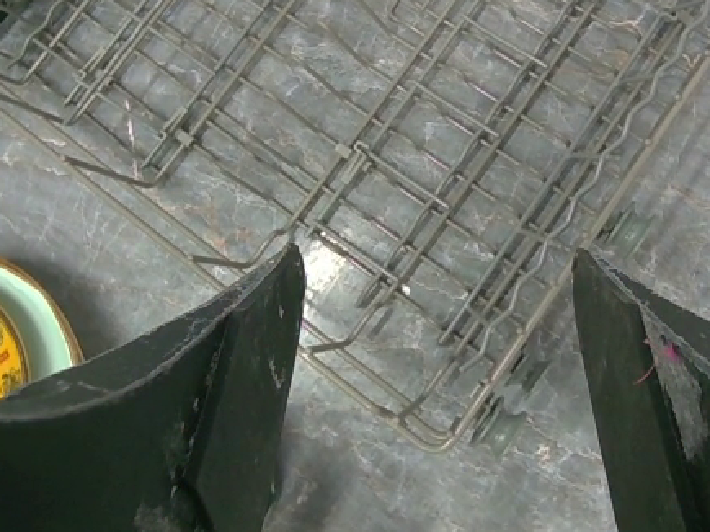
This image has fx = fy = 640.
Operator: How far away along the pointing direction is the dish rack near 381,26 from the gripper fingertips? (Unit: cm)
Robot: 30.3 cm ahead.
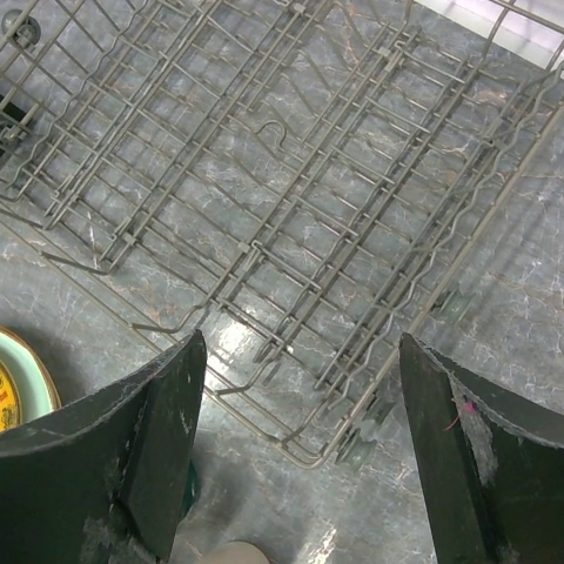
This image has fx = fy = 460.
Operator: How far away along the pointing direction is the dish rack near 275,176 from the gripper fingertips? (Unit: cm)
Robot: 28.7 cm ahead.
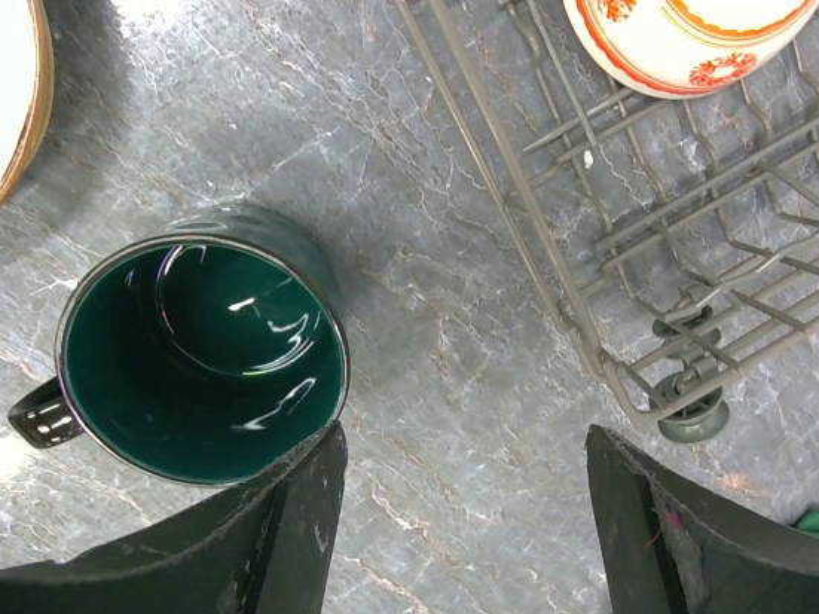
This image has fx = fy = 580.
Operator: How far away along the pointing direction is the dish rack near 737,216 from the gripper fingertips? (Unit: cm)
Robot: 16.9 cm ahead.
